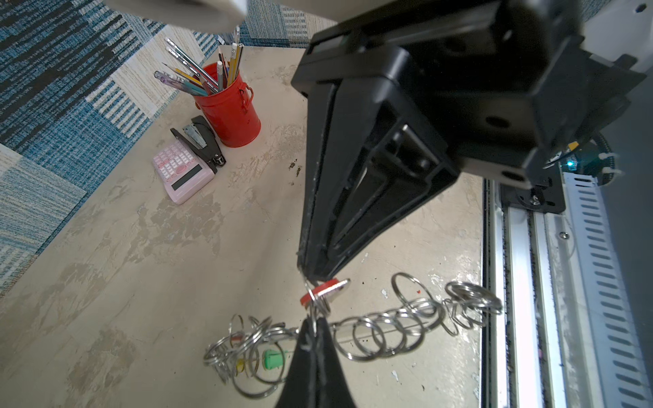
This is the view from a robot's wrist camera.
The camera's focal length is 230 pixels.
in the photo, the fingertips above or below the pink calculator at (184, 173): Below.
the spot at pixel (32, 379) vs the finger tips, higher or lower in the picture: Lower.
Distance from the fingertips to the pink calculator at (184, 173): 430 mm.
